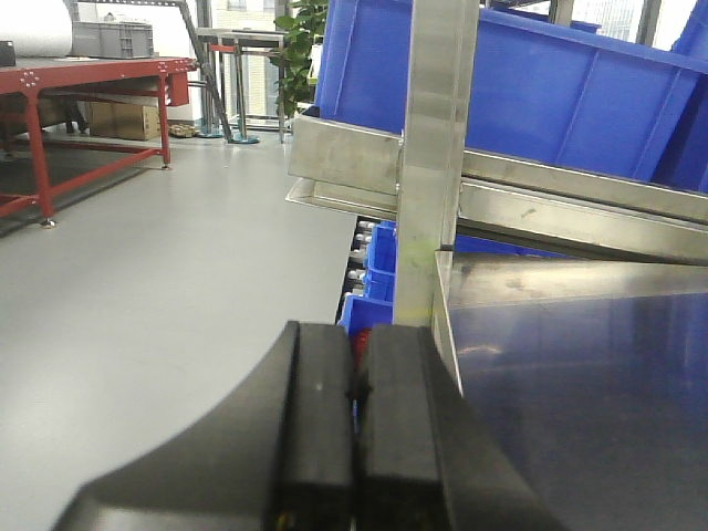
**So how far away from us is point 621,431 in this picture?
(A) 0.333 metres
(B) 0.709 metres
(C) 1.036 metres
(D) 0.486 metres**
(A)

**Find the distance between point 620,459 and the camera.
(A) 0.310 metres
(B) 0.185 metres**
(A)

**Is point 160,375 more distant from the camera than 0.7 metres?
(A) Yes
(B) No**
(A)

